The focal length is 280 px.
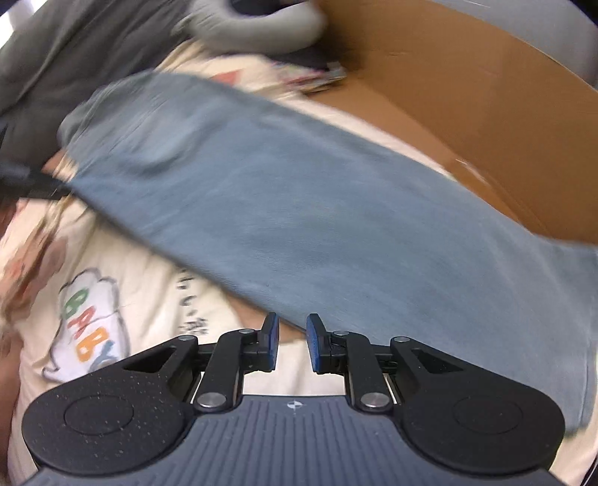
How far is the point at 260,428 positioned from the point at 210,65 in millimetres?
548

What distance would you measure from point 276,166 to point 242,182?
0.04 m

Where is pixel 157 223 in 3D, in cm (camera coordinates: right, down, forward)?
(-16.0, -3.6, 28.1)

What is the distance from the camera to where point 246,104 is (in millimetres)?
367

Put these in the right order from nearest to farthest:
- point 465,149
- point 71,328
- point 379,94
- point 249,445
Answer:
point 249,445 → point 71,328 → point 465,149 → point 379,94

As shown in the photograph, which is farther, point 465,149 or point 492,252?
point 465,149

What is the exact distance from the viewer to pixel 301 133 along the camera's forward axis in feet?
1.10

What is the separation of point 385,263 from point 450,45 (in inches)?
13.47

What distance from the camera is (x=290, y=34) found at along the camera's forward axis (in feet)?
1.31

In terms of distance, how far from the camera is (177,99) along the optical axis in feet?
1.27

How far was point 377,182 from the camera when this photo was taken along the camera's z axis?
0.965 ft

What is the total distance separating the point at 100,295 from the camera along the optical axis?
252 mm

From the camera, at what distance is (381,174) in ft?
0.98

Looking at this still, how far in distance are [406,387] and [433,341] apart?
17.2 cm

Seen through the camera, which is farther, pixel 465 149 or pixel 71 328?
pixel 465 149

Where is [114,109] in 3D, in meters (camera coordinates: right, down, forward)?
(-0.359, -0.283, 0.388)

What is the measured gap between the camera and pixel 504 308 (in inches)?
8.46

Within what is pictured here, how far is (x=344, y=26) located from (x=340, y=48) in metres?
0.06

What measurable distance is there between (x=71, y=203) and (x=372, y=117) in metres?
0.53

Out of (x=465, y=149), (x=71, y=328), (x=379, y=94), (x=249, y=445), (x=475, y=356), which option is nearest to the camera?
(x=249, y=445)

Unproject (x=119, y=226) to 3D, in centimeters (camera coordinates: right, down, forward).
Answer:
(-22.9, -3.7, 29.6)

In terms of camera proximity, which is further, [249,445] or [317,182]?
[317,182]

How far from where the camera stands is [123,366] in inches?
2.51
